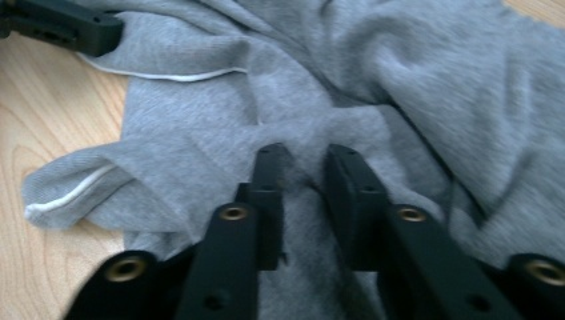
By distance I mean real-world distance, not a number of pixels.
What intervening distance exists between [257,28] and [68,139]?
109 millimetres

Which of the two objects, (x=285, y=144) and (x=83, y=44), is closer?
(x=285, y=144)

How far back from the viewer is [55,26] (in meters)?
0.131

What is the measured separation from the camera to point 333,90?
0.131 m

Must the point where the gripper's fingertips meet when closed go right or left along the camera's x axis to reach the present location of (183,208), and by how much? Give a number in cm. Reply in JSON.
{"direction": "left", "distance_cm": 4.1}

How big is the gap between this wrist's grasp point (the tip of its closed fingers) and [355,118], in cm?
3.0

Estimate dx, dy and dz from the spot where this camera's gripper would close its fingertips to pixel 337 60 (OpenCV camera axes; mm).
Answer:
(16, -50, 15)

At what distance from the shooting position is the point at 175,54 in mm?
122

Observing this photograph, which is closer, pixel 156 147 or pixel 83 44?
pixel 156 147

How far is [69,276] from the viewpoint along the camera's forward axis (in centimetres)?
12.0

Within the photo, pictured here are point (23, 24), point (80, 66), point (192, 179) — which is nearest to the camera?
point (192, 179)

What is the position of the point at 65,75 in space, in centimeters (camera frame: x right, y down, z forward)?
(-11.9, -4.7, 15.8)

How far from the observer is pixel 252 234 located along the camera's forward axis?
0.210 ft

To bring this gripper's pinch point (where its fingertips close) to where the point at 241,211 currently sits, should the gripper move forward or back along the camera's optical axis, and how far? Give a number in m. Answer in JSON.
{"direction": "back", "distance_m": 0.040}

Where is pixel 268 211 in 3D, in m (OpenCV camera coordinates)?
(-0.004, 0.013, 0.076)

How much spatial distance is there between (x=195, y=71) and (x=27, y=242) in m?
0.105

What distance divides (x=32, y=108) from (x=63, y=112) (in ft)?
0.058

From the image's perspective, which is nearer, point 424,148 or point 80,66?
point 424,148

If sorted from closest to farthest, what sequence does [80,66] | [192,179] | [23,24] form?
1. [192,179]
2. [23,24]
3. [80,66]

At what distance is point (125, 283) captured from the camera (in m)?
0.054

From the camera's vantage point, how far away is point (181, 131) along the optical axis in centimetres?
12.0

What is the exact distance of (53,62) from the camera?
6.39 inches

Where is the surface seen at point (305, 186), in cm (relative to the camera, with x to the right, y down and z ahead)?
(0.8, 0.9, 10.4)

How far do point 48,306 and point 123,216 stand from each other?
0.056 m

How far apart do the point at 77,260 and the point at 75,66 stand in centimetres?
10.7

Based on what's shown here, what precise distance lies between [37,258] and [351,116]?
0.475 feet

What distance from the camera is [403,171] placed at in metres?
0.108
